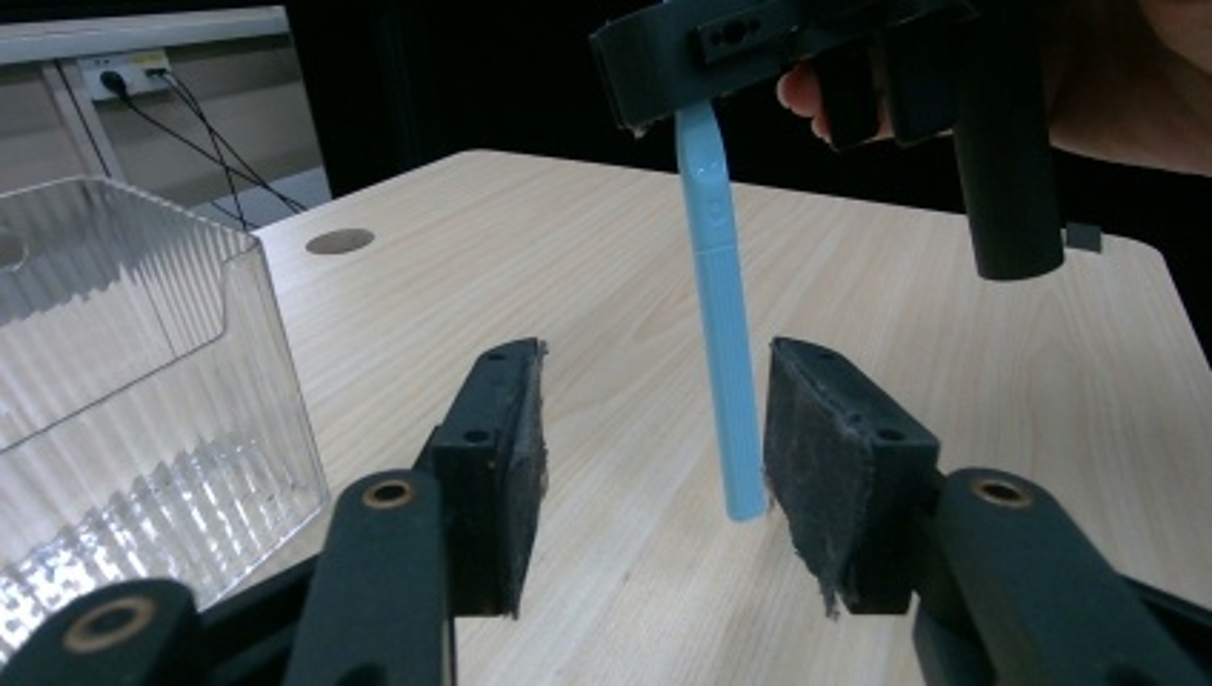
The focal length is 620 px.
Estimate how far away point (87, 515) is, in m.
0.16
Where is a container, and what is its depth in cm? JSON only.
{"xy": [161, 478], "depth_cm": 17.4}
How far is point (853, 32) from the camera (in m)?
0.15
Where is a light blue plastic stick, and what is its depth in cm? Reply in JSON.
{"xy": [701, 144], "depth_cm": 15.6}
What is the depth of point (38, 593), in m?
0.15
